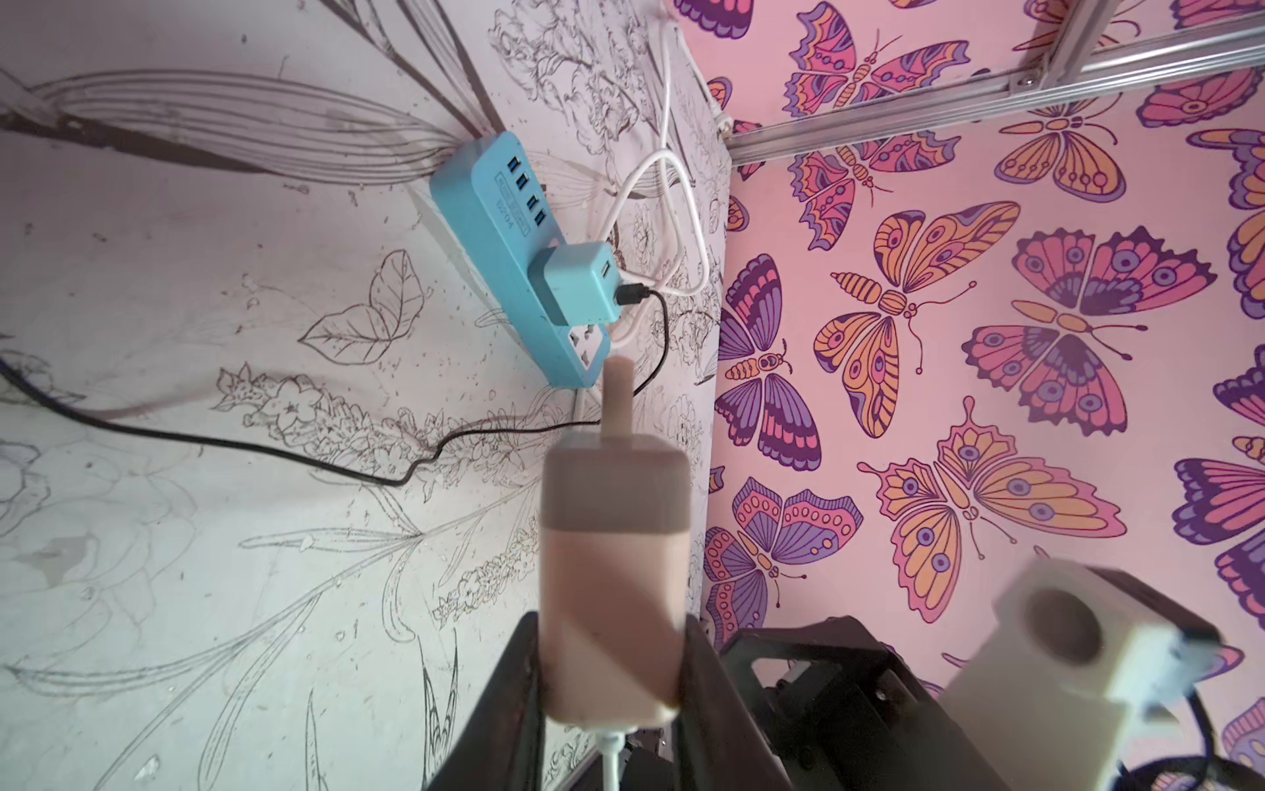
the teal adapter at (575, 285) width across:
4.2 centimetres
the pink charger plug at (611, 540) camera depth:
7.5 centimetres
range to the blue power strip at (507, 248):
24.3 centimetres
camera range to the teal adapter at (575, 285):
24.7 centimetres
